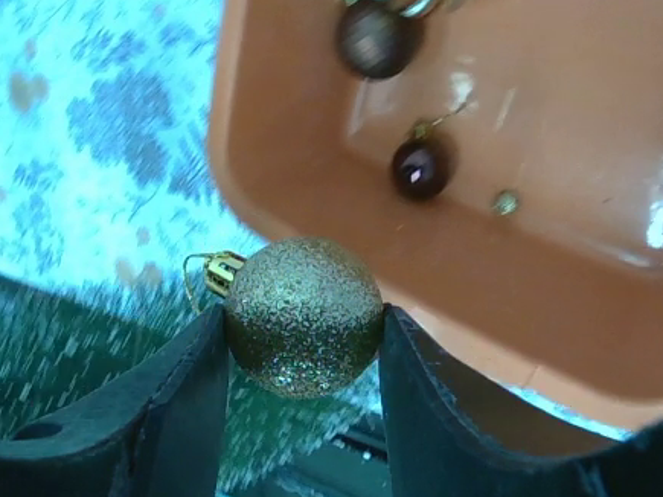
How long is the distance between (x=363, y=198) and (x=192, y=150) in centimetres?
19.6

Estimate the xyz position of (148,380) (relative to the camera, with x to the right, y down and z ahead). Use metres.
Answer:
(-0.029, 0.021, 0.093)

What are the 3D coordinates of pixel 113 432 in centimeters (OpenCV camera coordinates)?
(-2.6, 2.2, 7.1)

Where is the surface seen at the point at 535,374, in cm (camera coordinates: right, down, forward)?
(9.2, 5.6, 27.2)

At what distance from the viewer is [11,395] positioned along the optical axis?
21.4 centimetres

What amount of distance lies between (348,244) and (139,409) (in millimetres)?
246

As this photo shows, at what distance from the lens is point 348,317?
13.2cm

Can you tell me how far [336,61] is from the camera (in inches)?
14.30

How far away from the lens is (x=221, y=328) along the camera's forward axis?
130mm

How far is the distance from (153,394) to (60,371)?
16.3cm

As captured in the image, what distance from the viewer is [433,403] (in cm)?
8.5

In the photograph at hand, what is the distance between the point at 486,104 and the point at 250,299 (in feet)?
0.857

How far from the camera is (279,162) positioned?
36.1 centimetres

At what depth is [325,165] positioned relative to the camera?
38.4 centimetres

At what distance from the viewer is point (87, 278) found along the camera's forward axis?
2.073ft

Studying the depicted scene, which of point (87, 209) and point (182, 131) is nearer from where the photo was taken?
point (182, 131)

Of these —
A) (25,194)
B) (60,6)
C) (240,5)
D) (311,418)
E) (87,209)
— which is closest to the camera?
(240,5)

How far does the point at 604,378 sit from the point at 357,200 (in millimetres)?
166

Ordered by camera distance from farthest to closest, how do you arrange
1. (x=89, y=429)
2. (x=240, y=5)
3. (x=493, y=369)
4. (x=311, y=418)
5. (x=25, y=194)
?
(x=25, y=194) → (x=311, y=418) → (x=240, y=5) → (x=493, y=369) → (x=89, y=429)

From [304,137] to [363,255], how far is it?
9.7cm

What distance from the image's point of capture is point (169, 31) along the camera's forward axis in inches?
18.58

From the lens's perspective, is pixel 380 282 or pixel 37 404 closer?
pixel 37 404

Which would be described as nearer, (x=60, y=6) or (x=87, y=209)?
(x=60, y=6)
